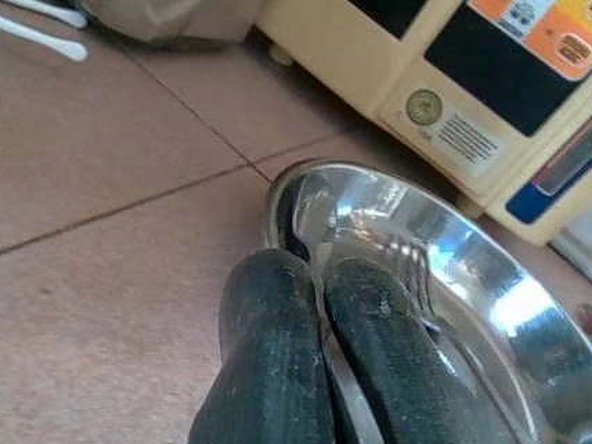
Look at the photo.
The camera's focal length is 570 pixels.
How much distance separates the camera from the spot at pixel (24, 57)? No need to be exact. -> ~0.23 m.
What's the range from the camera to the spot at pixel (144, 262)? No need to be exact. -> ~0.18 m.
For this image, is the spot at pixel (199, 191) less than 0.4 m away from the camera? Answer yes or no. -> Yes.
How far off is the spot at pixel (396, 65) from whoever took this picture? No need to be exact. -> ~0.31 m.
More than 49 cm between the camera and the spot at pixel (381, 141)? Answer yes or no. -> No.
